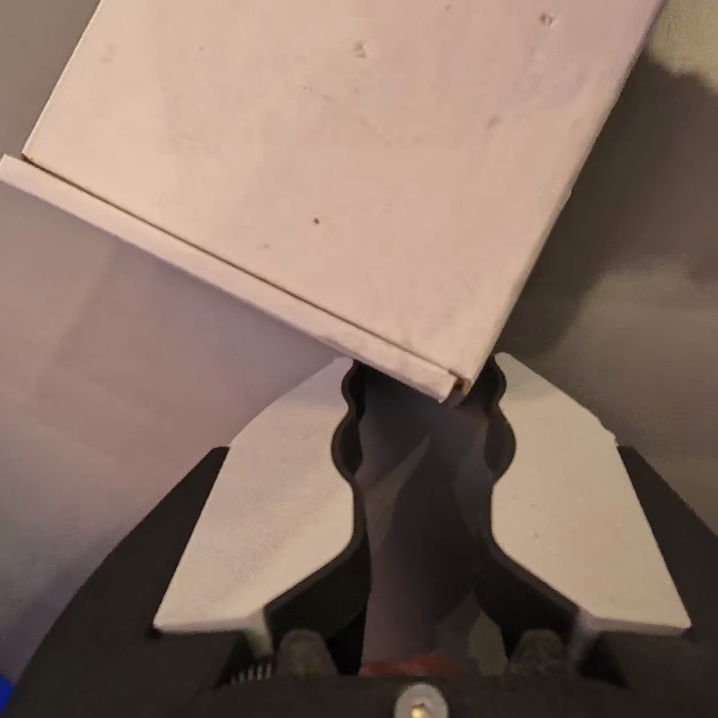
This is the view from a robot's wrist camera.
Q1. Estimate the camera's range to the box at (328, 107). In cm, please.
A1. approx. 9.9 cm

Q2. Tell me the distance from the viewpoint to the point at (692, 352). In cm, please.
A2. approx. 13.1 cm

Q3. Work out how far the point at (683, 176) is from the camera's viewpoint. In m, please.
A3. approx. 0.137 m

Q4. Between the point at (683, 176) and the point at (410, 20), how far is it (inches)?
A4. approx. 4.0 in

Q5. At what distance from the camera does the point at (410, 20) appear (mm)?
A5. approx. 97 mm

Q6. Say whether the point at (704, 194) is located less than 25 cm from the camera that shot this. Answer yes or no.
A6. yes

